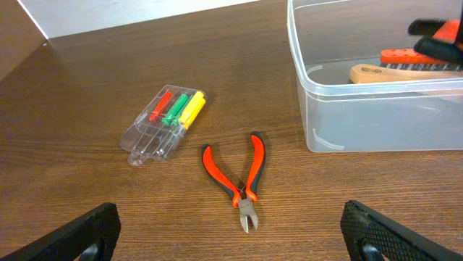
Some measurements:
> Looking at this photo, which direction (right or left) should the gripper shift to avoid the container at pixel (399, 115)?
Left.
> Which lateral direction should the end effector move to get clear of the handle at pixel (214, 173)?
Right.
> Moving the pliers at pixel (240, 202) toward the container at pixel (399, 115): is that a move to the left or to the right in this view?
Right.
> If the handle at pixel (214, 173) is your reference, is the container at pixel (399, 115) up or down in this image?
Up.
